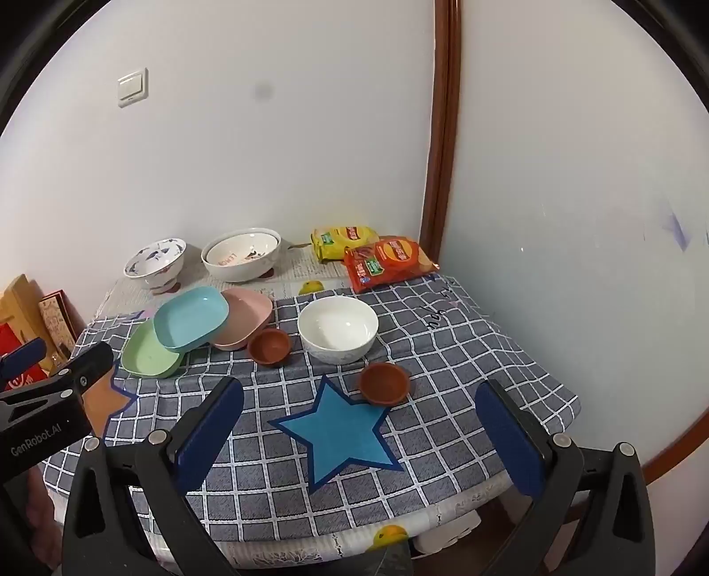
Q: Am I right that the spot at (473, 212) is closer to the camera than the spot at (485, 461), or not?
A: No.
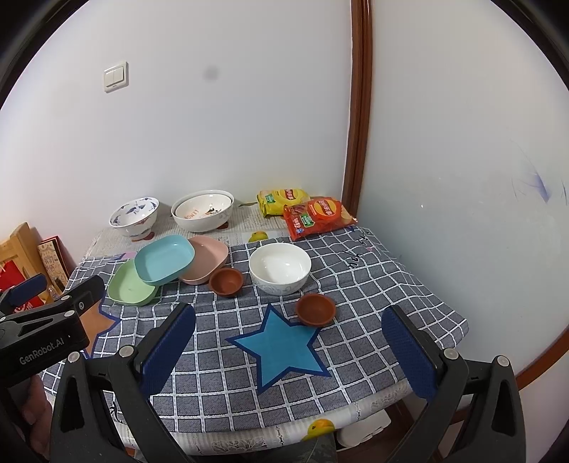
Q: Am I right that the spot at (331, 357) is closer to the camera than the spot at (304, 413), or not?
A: No.
